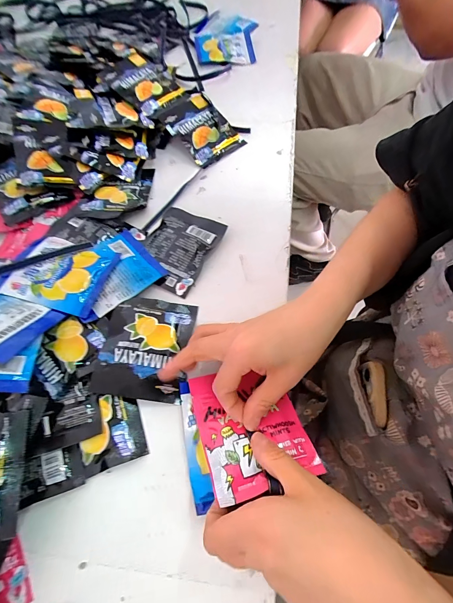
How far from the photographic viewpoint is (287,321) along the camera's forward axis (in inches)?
9.11

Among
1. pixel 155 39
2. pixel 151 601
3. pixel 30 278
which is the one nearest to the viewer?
pixel 151 601

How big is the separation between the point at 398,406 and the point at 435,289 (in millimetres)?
146

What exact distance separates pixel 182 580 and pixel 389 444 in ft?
0.749

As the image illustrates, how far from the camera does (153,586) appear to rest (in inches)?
8.94

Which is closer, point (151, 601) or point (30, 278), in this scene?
point (151, 601)

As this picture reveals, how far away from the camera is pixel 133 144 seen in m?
0.419

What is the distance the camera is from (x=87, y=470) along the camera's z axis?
25.7 centimetres

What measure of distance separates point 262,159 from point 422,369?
0.346 m

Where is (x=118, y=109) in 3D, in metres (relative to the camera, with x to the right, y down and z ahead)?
(-0.158, -0.280, 0.426)

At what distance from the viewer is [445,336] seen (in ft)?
0.739

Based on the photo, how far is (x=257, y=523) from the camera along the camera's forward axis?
18.5cm

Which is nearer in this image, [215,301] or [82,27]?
[215,301]

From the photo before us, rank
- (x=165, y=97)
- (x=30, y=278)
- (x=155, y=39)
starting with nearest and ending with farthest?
(x=30, y=278)
(x=165, y=97)
(x=155, y=39)

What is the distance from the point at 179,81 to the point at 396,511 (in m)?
0.716

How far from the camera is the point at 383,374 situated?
13.06 inches

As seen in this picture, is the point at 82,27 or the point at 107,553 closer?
the point at 107,553

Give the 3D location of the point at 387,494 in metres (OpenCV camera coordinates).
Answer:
(0.190, 0.228, 0.344)

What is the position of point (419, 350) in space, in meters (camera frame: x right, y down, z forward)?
(0.167, 0.042, 0.253)

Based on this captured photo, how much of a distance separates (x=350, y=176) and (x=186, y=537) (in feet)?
2.581

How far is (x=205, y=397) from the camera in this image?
0.267 meters

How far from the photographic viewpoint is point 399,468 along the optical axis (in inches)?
12.04

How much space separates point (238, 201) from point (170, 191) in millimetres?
98
